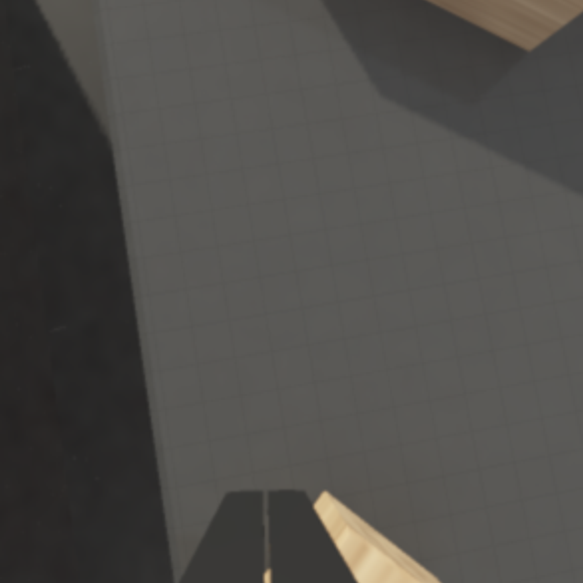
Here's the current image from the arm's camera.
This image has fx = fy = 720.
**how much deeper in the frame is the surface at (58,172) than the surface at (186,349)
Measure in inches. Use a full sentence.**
The depth gap between the surface at (186,349) and the farther surface at (58,172) is 31.6 inches.

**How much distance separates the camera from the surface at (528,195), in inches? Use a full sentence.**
The z-distance from the camera to the surface at (528,195) is 7.2 inches.

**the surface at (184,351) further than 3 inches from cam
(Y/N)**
Y.

